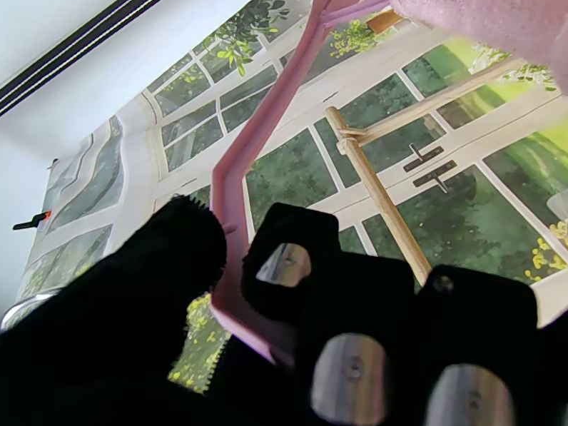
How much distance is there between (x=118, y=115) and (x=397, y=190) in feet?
2.771

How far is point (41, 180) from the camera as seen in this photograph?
1.145 metres

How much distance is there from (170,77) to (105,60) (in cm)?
15.9

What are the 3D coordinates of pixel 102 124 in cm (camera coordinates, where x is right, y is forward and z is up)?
(-50.2, 112.9, 24.7)

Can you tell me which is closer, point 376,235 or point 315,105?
point 376,235

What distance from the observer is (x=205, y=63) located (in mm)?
1061

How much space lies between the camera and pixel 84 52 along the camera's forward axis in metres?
1.008

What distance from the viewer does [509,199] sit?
1.712 ft

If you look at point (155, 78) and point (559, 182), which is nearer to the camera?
point (559, 182)

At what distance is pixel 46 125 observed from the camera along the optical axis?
1078mm

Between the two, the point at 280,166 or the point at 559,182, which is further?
the point at 280,166

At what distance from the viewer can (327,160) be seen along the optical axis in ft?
2.340

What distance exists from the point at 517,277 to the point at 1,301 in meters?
1.427

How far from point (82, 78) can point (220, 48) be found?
363mm

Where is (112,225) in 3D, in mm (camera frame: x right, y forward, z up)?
(-359, 853, -25)

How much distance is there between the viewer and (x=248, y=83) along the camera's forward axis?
0.946 metres

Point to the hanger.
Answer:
(256, 139)

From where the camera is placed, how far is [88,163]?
3.437 ft
